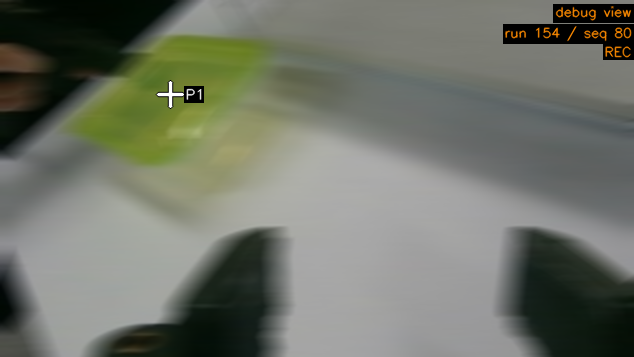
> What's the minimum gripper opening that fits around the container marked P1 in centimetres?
The real-world width of the container marked P1 is close to 11.1 centimeters.
